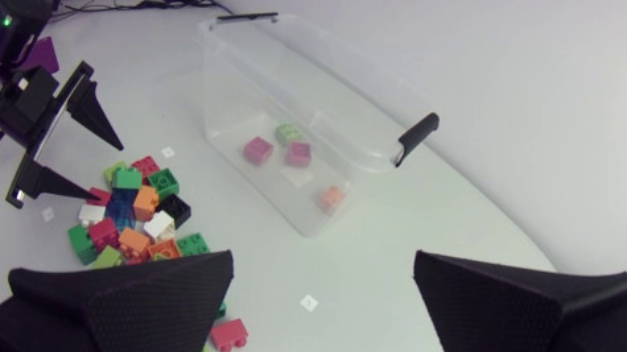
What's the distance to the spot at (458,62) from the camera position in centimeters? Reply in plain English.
The camera is 53.0 cm from the spot at (458,62).
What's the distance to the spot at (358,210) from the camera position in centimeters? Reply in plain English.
The camera is 44.0 cm from the spot at (358,210).
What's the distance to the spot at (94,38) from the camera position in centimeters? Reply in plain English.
The camera is 55.0 cm from the spot at (94,38).
